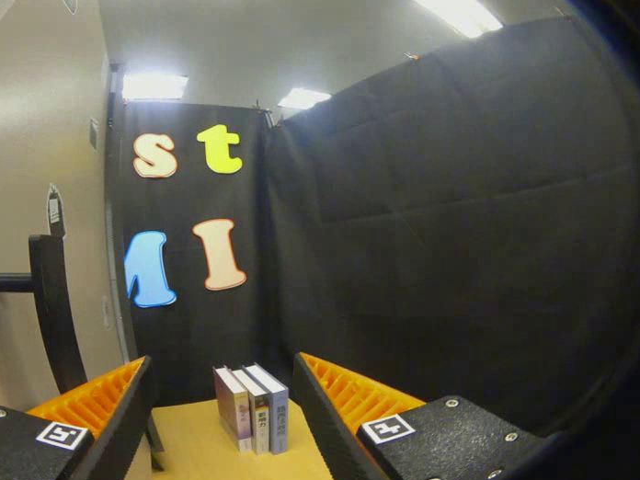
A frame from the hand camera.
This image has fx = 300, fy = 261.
[request] ok so pixel [176, 362] and pixel [79, 435], which one is further away from the camera in this shot
[reply] pixel [176, 362]
[request] What's the camera's distance to pixel [266, 160]?
[reply] roughly 131.3cm
[request] Pixel [464, 330] from pixel [79, 435], distance?
[reply] roughly 87.2cm
[request] Estimate the camera's range to pixel [268, 286].
[reply] roughly 120.8cm
[request] How far does pixel [268, 286] sit from pixel [225, 337]?
[reply] roughly 29.7cm
